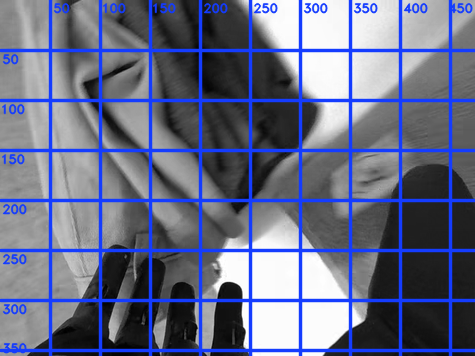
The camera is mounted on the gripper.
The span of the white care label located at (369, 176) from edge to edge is 3.4 centimeters.
